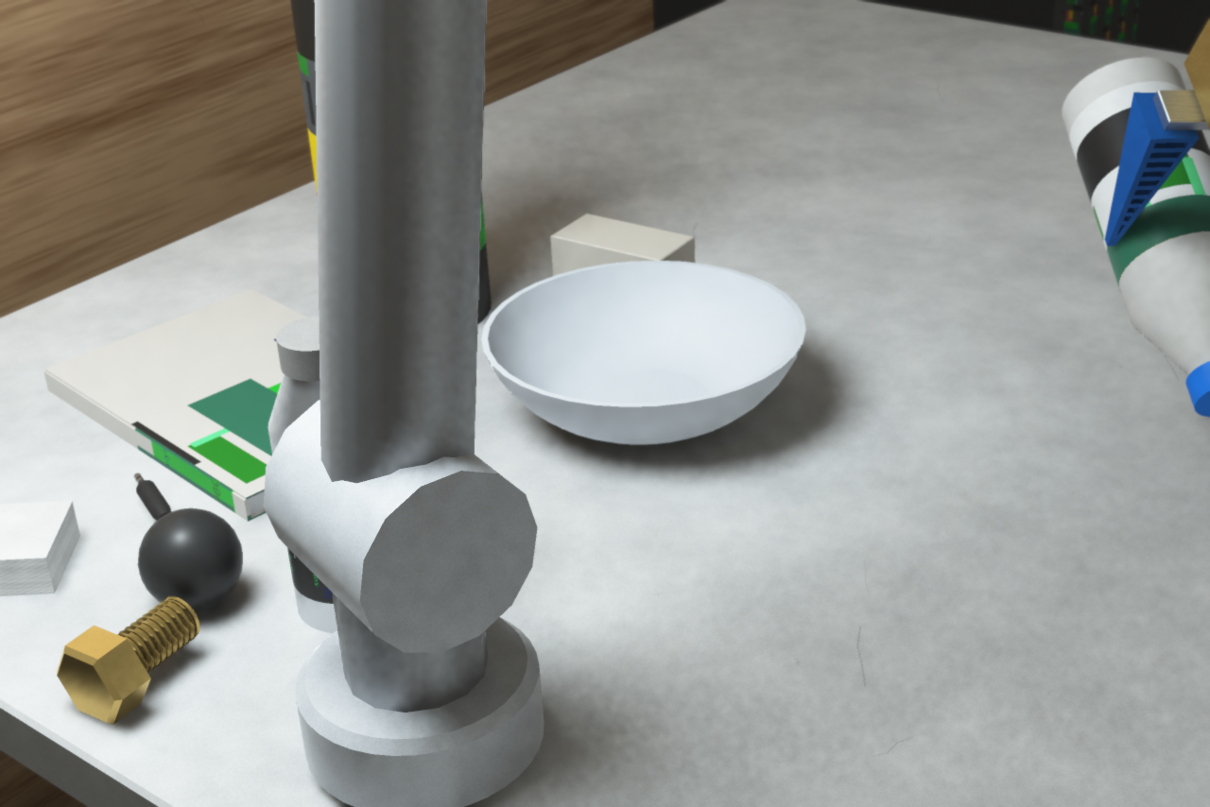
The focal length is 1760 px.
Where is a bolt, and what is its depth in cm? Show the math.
Location: (124, 660)
Edge pixels: (70, 698), (191, 608)
Size in the image = √((191 - 70)² + (698 - 608)²) = 151 px
Real size ≈ 5.7 cm
Depth = focal length × real size / size in the image = 1760 × 5.7 / 151 = 66.4 cm
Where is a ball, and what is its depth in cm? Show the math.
Location: (190, 558)
Edge pixels: (139, 545), (241, 570)
Size in the image = √((241 - 139)² + (570 - 545)²) = 105 px
Real size ≈ 4.2 cm
Depth = focal length × real size / size in the image = 1760 × 4.2 / 105 = 70.4 cm
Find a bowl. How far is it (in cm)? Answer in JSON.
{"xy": [644, 349], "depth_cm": 91.1}
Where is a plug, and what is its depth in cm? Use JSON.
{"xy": [151, 497], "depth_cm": 80.3}
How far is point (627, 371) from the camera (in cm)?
89.8
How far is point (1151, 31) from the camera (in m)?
3.668
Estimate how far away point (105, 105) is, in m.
1.172
